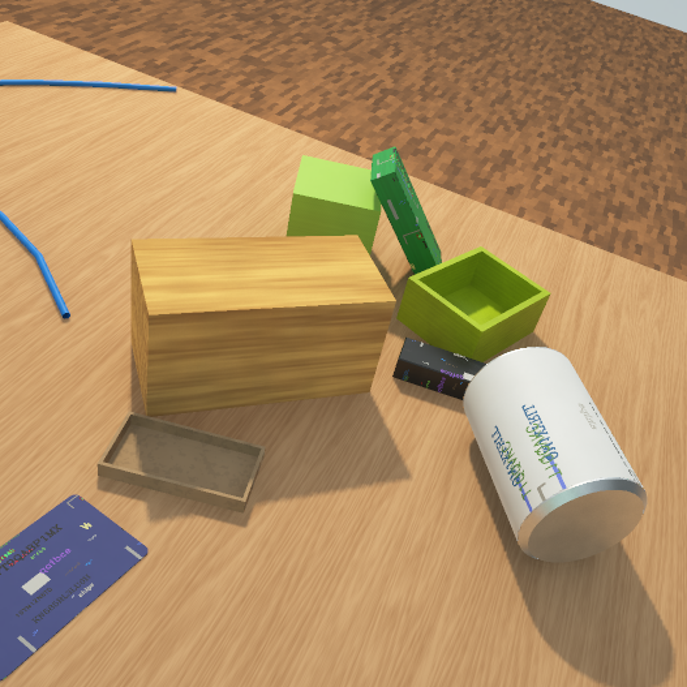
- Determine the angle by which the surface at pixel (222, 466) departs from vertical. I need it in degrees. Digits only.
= 90
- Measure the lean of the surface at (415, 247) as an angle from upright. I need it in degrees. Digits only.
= 0
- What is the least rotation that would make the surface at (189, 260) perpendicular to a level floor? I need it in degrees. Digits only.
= 90
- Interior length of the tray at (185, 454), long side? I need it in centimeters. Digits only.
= 7.7
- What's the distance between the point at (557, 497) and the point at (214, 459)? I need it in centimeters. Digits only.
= 19.2
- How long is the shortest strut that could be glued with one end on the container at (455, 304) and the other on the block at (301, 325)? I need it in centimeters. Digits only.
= 5.0
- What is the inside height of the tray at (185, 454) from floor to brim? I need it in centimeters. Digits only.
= 0.8
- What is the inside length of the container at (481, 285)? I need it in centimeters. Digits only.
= 7.9
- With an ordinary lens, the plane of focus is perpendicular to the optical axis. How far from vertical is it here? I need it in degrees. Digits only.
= 39
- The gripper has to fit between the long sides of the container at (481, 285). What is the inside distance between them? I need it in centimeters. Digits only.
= 6.1
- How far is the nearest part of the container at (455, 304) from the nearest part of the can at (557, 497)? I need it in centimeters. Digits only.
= 5.1
